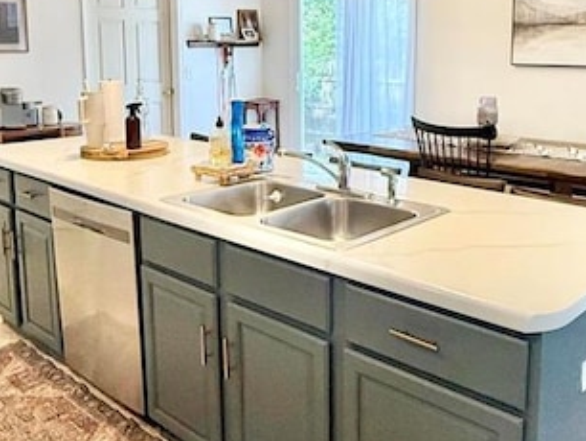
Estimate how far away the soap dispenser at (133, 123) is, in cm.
292.2
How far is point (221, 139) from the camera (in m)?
2.527
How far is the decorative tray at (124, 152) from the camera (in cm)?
284.8
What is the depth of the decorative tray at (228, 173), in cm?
239.0
